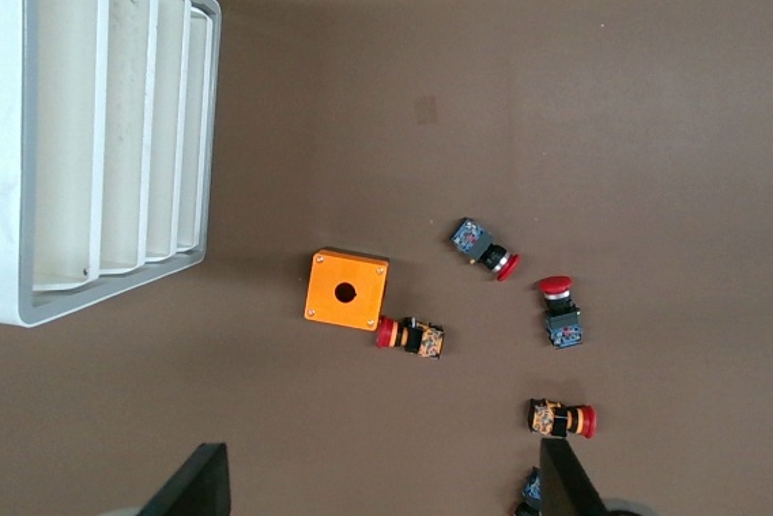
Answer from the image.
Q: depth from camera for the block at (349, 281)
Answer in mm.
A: That's 554mm.
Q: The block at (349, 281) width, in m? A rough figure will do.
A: I'd estimate 0.08m.
